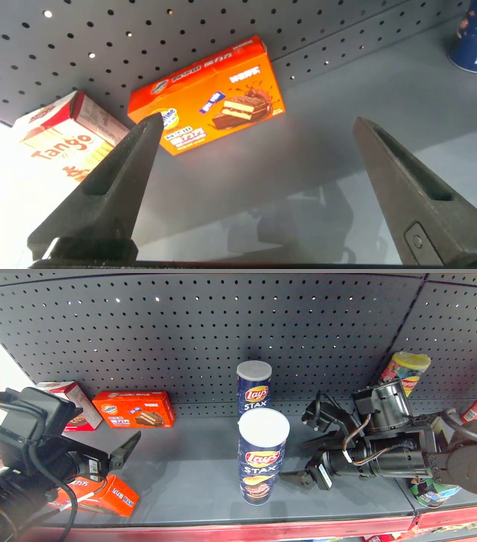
Between the point at (x=288, y=11) and the point at (x=188, y=189), the lens is nearest to the point at (x=288, y=11).
The point at (x=84, y=217) lies at roughly 0.069 m from the camera.
Of the point at (x=409, y=204) and the orange box @ (x=205, y=93), the one farther from the camera is the orange box @ (x=205, y=93).
The camera sees the point at (x=361, y=36) at a depth of 0.314 m.
When the point at (x=454, y=143) and the point at (x=167, y=156) are compared by camera distance, the farther is the point at (x=167, y=156).
